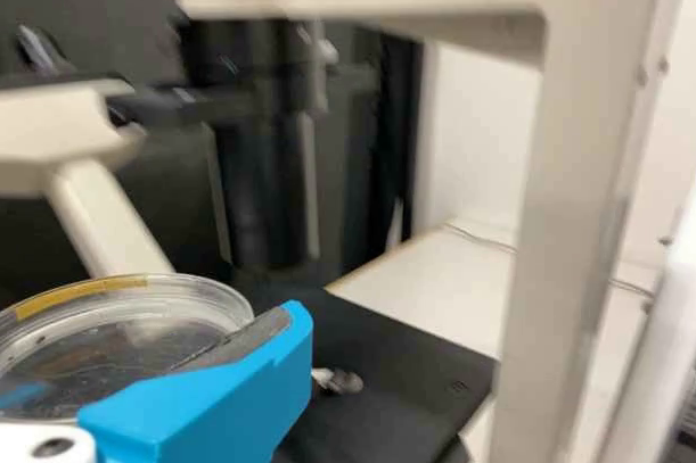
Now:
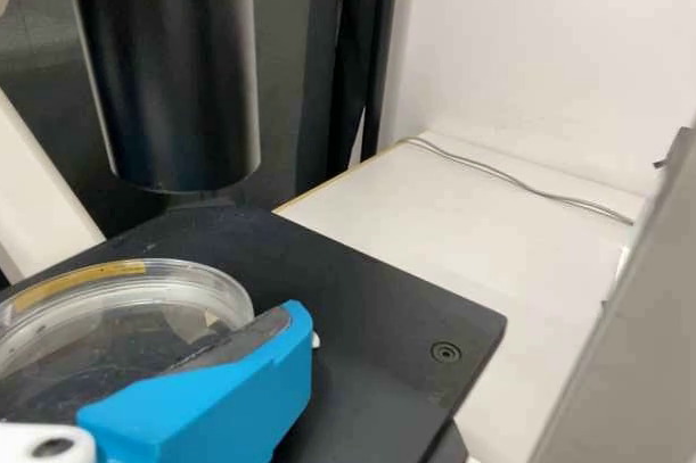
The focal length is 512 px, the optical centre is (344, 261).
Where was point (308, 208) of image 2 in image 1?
[351, 287]
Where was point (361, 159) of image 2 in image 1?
[398, 245]
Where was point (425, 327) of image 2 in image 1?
[439, 370]
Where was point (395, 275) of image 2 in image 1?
[418, 334]
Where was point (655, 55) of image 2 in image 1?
[656, 144]
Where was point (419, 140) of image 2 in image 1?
[451, 226]
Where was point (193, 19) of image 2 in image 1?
[280, 176]
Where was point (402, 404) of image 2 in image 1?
[420, 422]
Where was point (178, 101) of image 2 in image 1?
[270, 220]
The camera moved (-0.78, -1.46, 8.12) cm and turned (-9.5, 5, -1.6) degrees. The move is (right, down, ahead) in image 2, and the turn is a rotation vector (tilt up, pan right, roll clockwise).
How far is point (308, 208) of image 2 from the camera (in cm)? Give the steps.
In image 1: (351, 287)
Lens distortion: small
Without the rotation = (351, 287) rotated by (9.5, -5, 1.6) degrees = (307, 201)
Disparity in y = 201 − 208 = -7 px, too small to triangulate
Estimated depth ≈ 67.5 cm
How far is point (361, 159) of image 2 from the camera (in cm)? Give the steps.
In image 1: (398, 245)
Lens distortion: small
Without the rotation = (398, 245) rotated by (9.5, -5, 1.6) degrees = (355, 160)
Disparity in x = 355 − 361 = -6 px, too small to triangulate
Estimated depth ≈ 95.0 cm
